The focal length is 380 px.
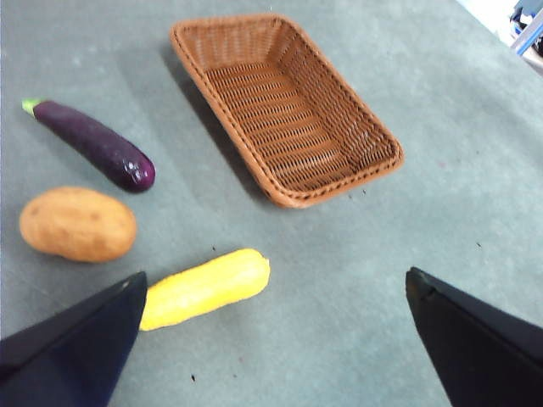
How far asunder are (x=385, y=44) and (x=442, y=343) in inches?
28.94

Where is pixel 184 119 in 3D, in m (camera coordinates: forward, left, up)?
(0.490, 0.118, 0.107)

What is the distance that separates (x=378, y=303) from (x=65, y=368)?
0.373 m

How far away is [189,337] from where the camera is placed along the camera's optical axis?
1.131 feet

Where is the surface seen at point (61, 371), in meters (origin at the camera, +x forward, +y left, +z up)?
(0.087, 0.048, -0.038)

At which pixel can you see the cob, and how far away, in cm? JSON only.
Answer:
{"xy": [204, 288], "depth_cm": 33.4}

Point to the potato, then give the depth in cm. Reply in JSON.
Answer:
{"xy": [77, 223], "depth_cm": 31.7}

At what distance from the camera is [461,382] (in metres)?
0.102

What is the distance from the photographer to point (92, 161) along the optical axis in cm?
39.9

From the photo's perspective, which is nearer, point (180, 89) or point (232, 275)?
point (232, 275)

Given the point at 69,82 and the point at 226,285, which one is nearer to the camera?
the point at 226,285

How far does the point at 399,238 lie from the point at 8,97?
1.587 feet

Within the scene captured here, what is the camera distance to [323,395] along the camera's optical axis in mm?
350

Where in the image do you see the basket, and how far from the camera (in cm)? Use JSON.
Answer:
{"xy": [284, 106], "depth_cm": 54.3}

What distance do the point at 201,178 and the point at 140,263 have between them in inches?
4.84

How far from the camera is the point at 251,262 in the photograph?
14.06 inches

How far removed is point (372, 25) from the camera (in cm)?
76.5

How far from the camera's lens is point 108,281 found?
0.352 m

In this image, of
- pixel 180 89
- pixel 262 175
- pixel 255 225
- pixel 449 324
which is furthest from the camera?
pixel 180 89

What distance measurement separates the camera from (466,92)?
72.2 centimetres
